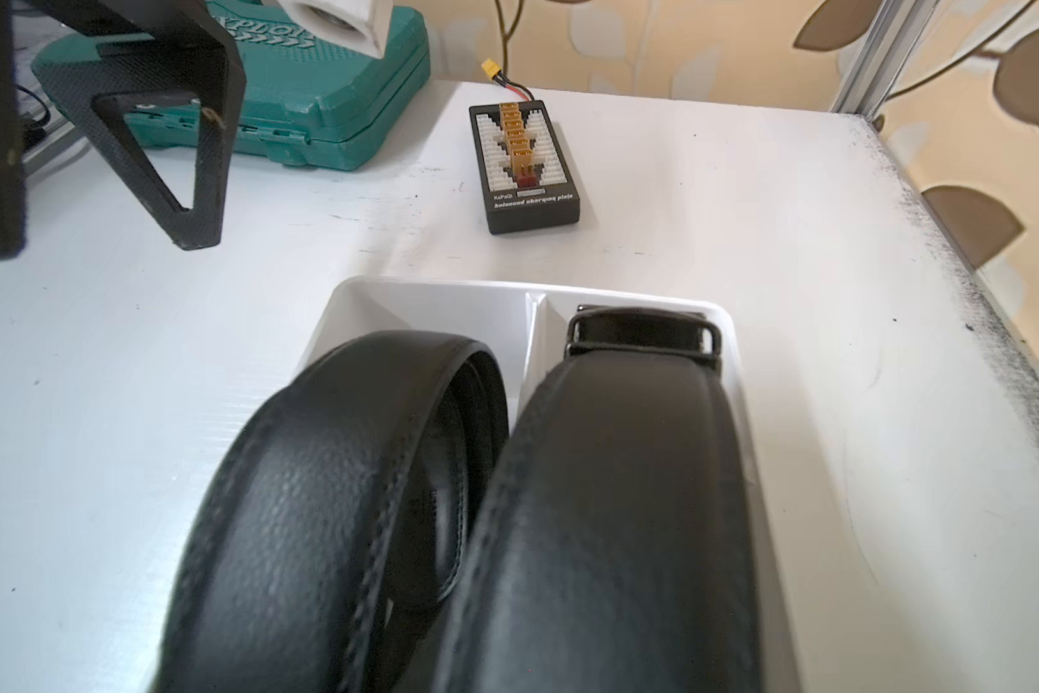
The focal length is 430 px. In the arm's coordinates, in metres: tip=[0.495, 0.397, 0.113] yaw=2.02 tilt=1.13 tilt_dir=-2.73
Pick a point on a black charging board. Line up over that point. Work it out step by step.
Black charging board: at (528, 170)
Where the gripper would land: (537, 637)
Offset right in the picture ≈ -0.017 m
Offset up in the picture ≈ 0.277 m
Picture right, in the arm's axes = (cos(yaw), sin(yaw)) = (cos(2.02), sin(2.02)) = (-0.434, 0.901)
Picture up, in the arm's axes = (-sin(yaw), cos(yaw)) = (-0.901, -0.434)
Move = offset right × picture right + offset up × picture up = -0.017 × (-0.434, 0.901) + 0.277 × (-0.901, -0.434) = (-0.242, -0.136) m
Goal = tip + move = (0.495, 0.397) + (-0.242, -0.136) = (0.253, 0.261) m
Length of the move = √((-0.242)² + (-0.136)²) = 0.278 m
Lined up to begin with (within 0.02 m)? 0.278 ≥ 0.02, so no
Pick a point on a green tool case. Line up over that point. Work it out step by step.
Green tool case: at (324, 96)
Where the gripper would land: (537, 637)
Offset right in the picture ≈ -0.171 m
Offset up in the picture ≈ 0.309 m
Picture right, in the arm's axes = (cos(yaw), sin(yaw)) = (cos(2.02), sin(2.02)) = (-0.434, 0.901)
Picture up, in the arm's axes = (-sin(yaw), cos(yaw)) = (-0.901, -0.434)
Move = offset right × picture right + offset up × picture up = -0.171 × (-0.434, 0.901) + 0.309 × (-0.901, -0.434) = (-0.204, -0.288) m
Goal = tip + move = (0.495, 0.397) + (-0.204, -0.288) = (0.291, 0.109) m
Length of the move = √((-0.204)² + (-0.288)²) = 0.353 m
Lined up to begin with (within 0.02 m)? 0.353 ≥ 0.02, so no
